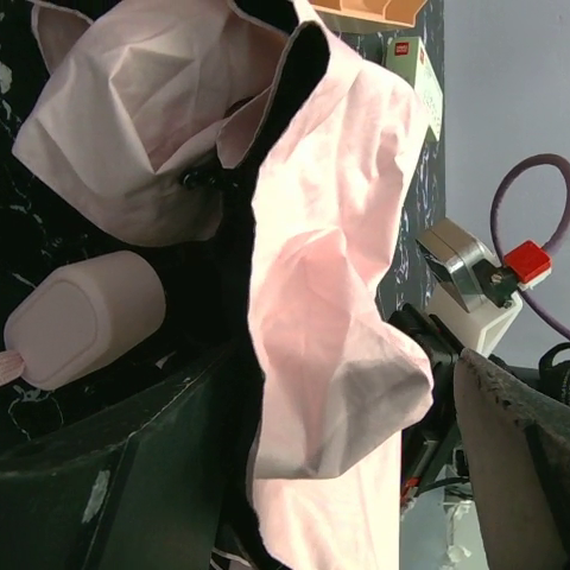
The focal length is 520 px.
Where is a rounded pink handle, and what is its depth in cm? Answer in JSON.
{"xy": [86, 318], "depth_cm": 14.0}
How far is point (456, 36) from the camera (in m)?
0.729
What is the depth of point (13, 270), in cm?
16.3
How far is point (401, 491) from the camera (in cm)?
30.0
